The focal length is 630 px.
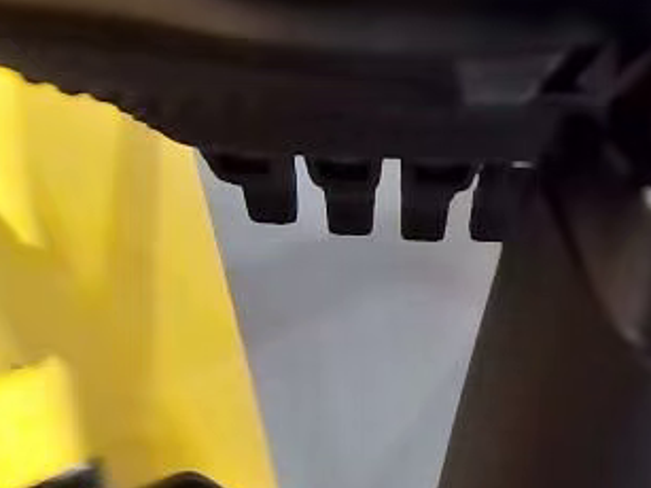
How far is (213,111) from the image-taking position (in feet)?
0.227

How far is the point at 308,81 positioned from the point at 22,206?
200 millimetres

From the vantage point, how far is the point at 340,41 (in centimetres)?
5.1

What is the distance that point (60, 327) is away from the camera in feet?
0.729

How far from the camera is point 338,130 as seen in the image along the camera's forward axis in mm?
69

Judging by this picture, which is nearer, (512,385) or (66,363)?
(512,385)

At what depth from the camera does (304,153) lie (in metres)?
0.078

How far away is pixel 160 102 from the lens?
0.069 m

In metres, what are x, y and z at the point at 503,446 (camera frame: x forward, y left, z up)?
(0.057, -0.017, -0.019)

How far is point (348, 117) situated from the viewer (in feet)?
0.216

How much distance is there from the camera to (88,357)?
22.8 cm

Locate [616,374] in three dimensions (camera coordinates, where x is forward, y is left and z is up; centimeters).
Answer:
(4.6, -2.2, -1.0)

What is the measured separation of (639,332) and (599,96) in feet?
0.069

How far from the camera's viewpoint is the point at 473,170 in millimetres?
98

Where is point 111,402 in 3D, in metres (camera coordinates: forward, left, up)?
(0.230, 0.074, -0.056)

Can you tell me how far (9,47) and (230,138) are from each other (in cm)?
2.2

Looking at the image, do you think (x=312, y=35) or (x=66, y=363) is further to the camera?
(x=66, y=363)

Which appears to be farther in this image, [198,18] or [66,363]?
[66,363]

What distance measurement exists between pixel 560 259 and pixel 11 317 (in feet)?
0.618

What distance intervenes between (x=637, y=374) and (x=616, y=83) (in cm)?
2.4
